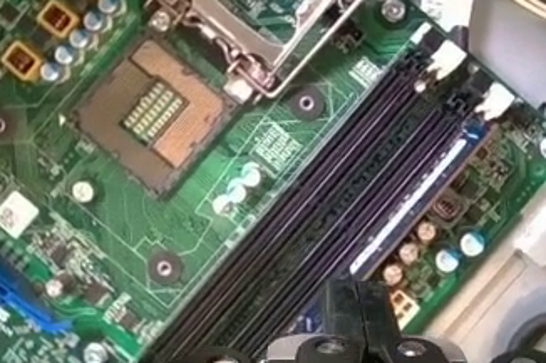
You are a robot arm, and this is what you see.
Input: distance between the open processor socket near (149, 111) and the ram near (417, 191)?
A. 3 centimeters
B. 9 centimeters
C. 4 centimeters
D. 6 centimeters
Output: B
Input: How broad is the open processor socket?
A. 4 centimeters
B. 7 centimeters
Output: A
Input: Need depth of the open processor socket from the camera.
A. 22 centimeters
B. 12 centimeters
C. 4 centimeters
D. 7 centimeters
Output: A
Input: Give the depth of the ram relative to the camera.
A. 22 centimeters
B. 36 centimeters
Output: A
